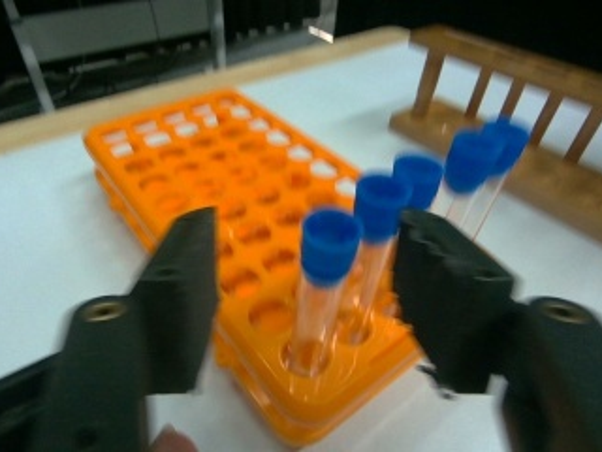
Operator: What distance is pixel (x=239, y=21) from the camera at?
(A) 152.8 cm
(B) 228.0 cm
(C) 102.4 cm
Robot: (B) 228.0 cm
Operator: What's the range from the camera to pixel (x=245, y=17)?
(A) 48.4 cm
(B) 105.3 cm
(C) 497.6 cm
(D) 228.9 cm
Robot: (D) 228.9 cm
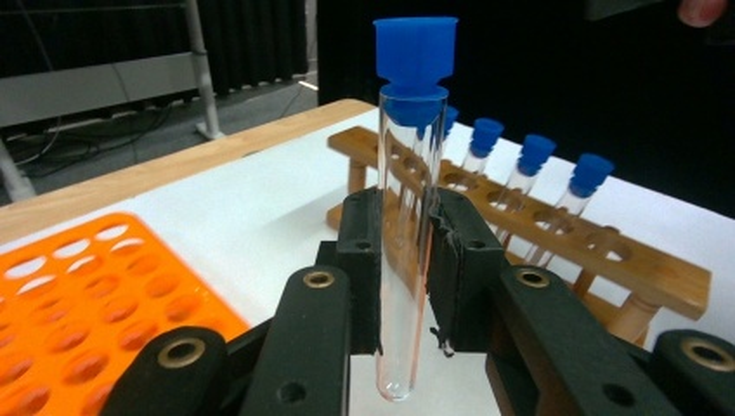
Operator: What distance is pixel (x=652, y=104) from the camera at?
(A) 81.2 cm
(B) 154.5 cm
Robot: (A) 81.2 cm
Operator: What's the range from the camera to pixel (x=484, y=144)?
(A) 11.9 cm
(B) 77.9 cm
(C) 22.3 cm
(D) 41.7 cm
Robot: (C) 22.3 cm
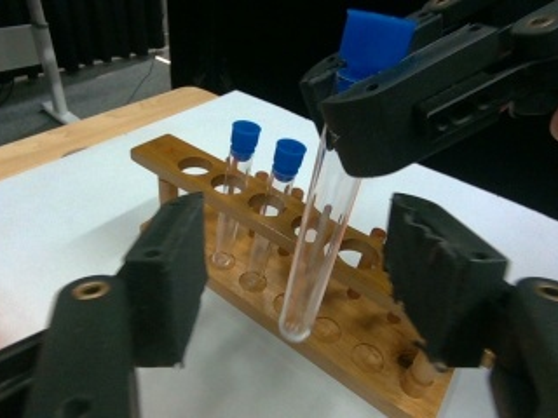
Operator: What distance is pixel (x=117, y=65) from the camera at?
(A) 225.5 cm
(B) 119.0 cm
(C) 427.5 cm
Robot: (A) 225.5 cm
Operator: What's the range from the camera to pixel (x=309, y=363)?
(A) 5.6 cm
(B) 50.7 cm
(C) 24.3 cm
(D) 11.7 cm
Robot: (C) 24.3 cm
